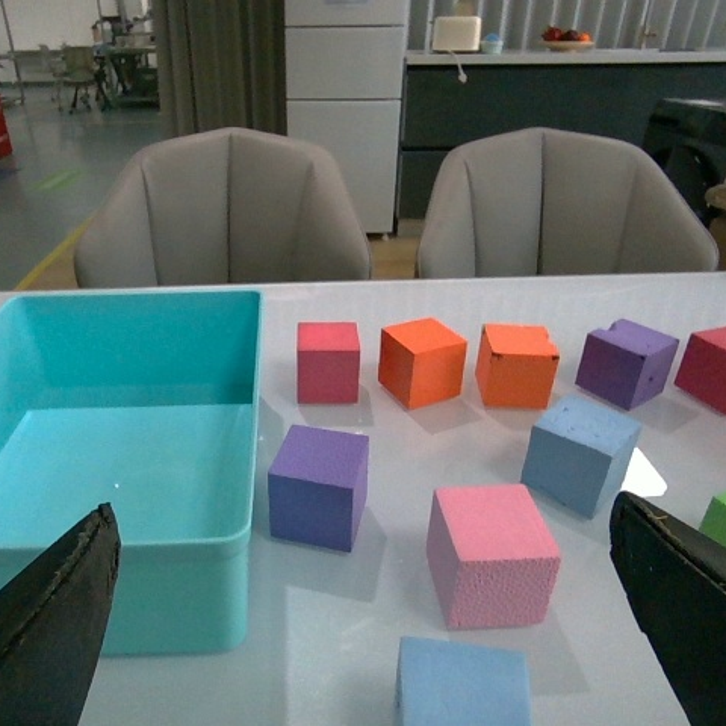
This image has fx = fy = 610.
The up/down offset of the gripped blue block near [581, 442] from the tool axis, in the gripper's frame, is 0.18 m down.
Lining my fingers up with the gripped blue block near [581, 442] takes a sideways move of 0.19 m to the right.
